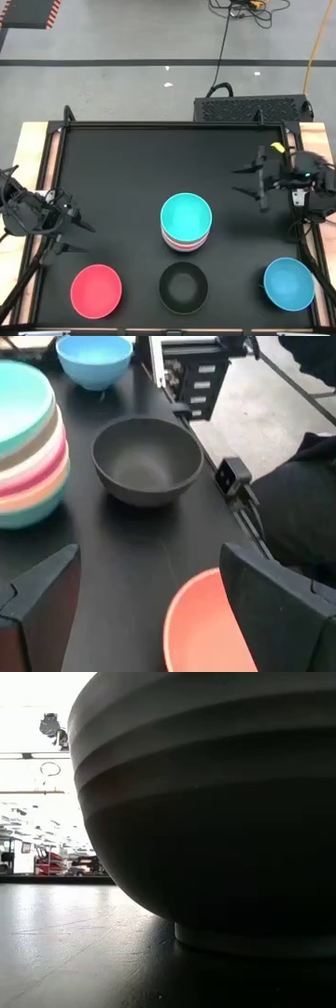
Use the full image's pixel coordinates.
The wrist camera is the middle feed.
1. In this picture, the pink-red bowl seen at (202,625) is left of the gripper or right?
right
2. How far forward, along the gripper's axis, is the pink-red bowl seen at (202,625) from the tips of the jaws (cm)? Digits only.
15.4
3. Up or down from the gripper's aim in the wrist cam: how far to the pink-red bowl seen at (202,625) (cm)? Digits only. Count down as positive.
16.6
